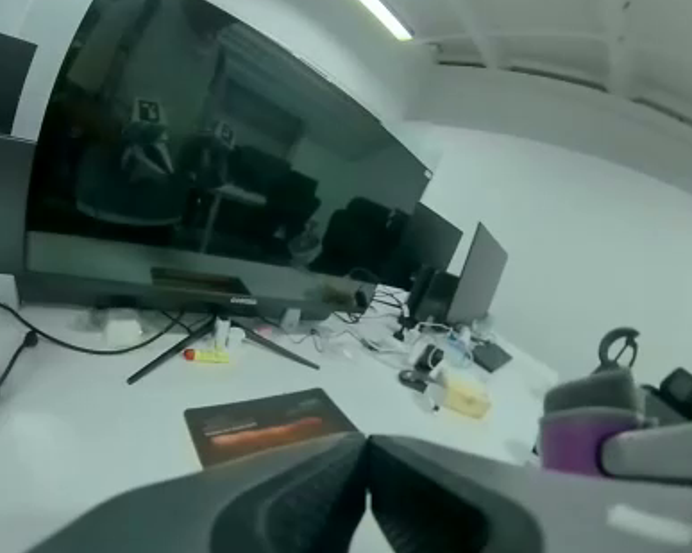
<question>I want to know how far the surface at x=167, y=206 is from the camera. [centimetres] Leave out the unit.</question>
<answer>30.5</answer>
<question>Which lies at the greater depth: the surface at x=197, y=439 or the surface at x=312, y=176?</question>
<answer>surface at x=312, y=176</answer>
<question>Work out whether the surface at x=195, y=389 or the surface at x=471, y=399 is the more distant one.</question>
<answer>surface at x=471, y=399</answer>
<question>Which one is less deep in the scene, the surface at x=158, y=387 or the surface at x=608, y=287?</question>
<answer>surface at x=158, y=387</answer>
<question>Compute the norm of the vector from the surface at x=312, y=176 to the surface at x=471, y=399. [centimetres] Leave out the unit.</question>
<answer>56.3</answer>
